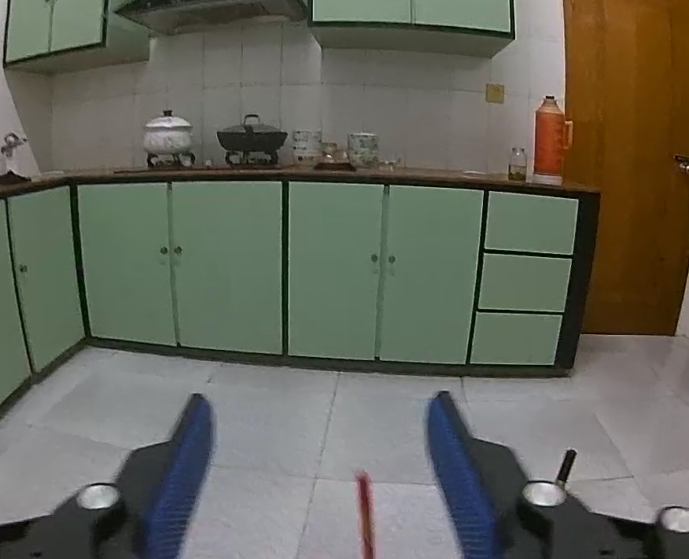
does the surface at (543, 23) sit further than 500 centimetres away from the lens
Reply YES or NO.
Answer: NO
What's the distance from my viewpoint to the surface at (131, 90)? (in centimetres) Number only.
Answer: 220.1
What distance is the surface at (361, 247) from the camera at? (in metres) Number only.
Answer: 1.784
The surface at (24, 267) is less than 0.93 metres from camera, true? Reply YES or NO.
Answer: NO
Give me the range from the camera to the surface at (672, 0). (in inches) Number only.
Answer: 72.0
